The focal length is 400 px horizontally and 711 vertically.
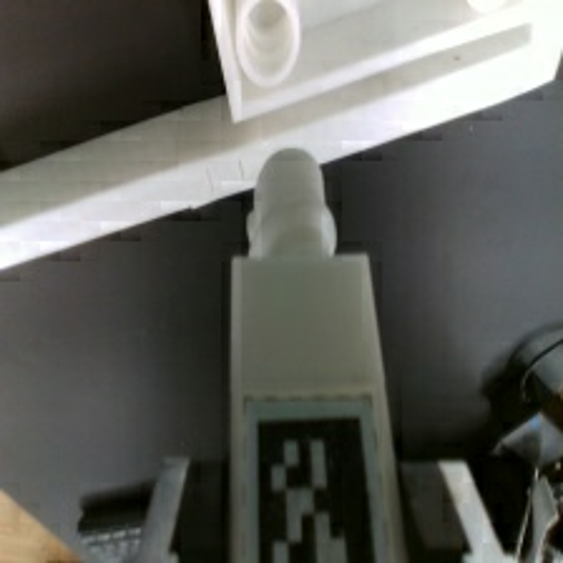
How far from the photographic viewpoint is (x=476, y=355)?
0.44m

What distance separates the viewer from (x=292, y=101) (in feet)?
0.73

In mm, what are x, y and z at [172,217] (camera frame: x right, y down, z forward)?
(-85, -25, 299)

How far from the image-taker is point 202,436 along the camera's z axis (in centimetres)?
46.7

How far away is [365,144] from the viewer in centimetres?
24.0

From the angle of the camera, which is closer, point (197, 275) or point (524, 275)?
point (197, 275)

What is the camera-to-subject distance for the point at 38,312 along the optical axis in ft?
1.10

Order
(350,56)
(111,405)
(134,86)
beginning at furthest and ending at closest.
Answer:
1. (111,405)
2. (134,86)
3. (350,56)

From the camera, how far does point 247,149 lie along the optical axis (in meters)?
0.23

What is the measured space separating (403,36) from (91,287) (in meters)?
0.26

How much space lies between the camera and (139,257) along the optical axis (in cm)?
31.6

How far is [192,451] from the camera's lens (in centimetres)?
48.5

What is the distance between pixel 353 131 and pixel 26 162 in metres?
0.21

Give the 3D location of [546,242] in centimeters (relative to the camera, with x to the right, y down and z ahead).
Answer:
(23.3, -1.8, 35.5)

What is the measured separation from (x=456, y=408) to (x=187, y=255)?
35.7 cm

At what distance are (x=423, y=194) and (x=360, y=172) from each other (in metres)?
0.06

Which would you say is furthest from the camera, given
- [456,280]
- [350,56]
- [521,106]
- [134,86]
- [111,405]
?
[111,405]

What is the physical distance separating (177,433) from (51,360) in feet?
0.46

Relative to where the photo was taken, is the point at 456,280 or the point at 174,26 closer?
the point at 174,26

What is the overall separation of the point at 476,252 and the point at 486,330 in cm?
8.7

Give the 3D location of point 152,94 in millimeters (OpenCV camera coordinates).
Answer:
(-83, -64, 248)

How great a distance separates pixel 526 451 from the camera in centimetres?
52.3

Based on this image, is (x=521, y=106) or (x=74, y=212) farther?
(x=521, y=106)
